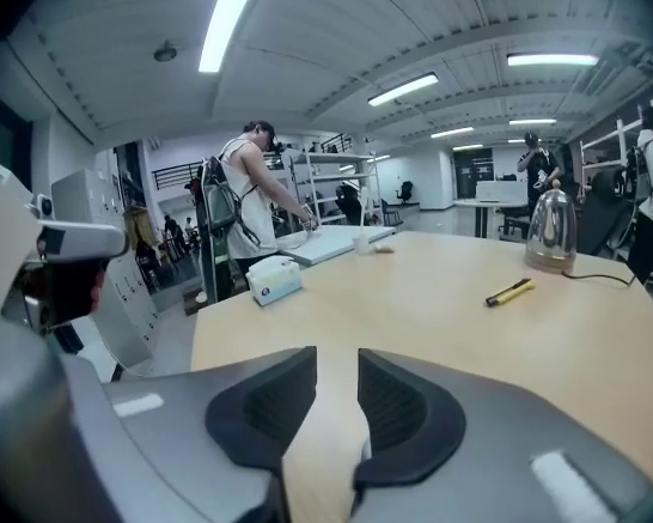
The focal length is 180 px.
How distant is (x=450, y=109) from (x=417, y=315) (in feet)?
15.30

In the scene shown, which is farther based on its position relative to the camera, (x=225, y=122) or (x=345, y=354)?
(x=225, y=122)

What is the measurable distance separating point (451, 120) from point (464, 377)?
547.2 centimetres

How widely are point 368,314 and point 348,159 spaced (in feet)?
12.75

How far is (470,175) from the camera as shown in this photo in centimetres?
420.7

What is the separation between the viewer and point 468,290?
0.33m

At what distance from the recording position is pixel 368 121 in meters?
3.59

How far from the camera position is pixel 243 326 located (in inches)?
15.23

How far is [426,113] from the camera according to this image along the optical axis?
109.74 inches

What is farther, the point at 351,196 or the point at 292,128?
the point at 292,128

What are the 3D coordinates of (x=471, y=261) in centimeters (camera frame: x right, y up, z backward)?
(43.2, 0.0, -44.5)

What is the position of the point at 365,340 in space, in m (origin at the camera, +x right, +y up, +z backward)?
(0.064, -0.132, -0.283)

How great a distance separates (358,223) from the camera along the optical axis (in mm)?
1842

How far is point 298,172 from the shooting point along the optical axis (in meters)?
3.24

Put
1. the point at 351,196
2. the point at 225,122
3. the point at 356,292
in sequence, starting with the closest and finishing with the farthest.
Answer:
the point at 356,292 < the point at 351,196 < the point at 225,122

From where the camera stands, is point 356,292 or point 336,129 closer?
point 356,292

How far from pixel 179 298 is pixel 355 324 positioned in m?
3.39

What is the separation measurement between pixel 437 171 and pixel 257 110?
469.3 centimetres

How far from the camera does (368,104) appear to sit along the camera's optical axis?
2.79 m

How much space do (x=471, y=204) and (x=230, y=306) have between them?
8.093 ft

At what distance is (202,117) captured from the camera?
6.981ft

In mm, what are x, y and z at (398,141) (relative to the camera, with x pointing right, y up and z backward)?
(1996, 3380, -4299)

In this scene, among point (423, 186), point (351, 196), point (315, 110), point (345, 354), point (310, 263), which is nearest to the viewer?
point (345, 354)
